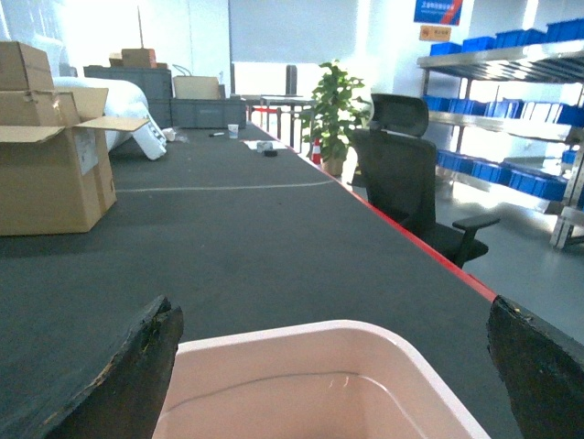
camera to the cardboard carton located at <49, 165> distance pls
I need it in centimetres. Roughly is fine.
82 cm
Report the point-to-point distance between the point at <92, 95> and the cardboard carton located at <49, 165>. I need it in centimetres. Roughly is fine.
34 cm
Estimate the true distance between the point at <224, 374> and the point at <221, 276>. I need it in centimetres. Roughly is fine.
42 cm
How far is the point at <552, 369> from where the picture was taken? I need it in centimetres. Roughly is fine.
7 cm
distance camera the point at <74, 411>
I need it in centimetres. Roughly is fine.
6 cm
